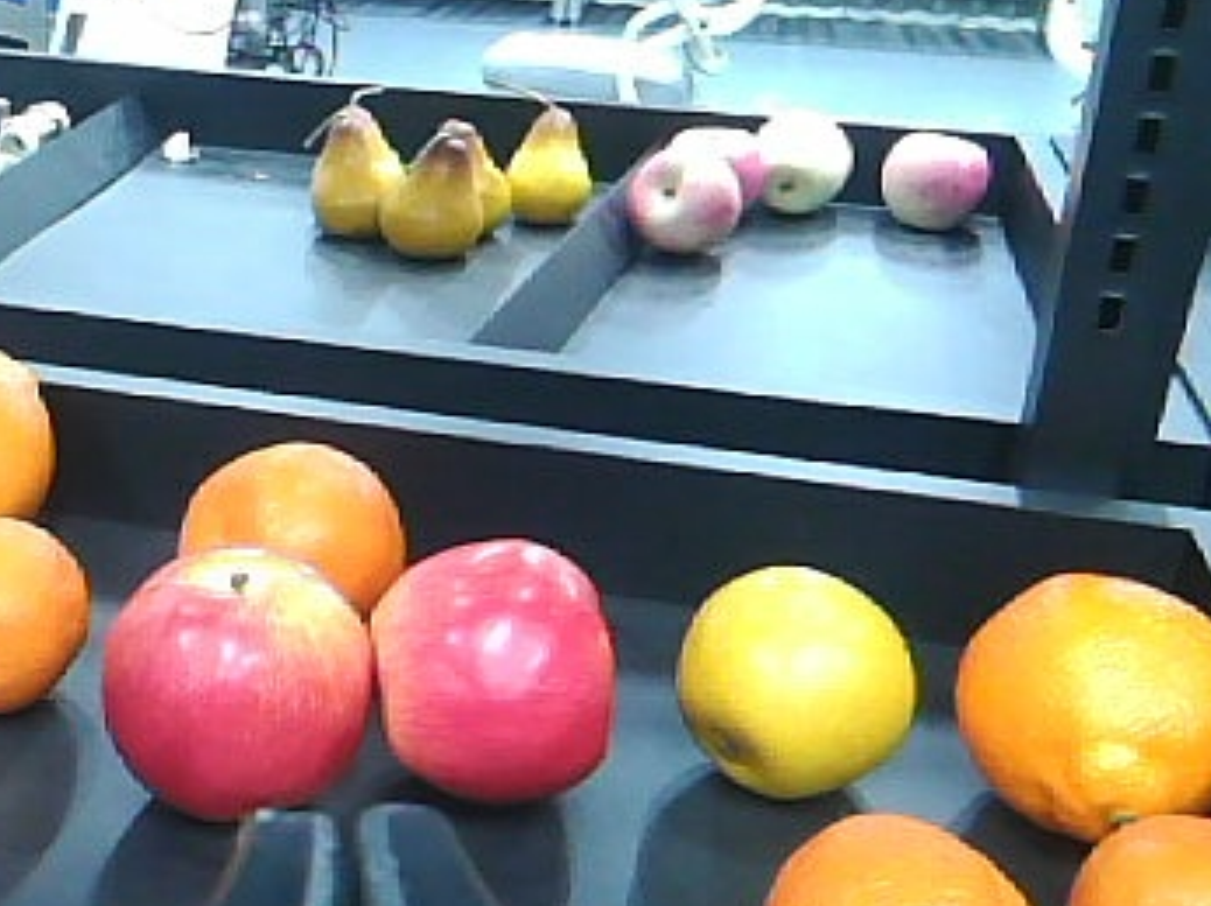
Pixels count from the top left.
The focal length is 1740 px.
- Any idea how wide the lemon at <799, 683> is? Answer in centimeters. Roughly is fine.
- roughly 8 cm
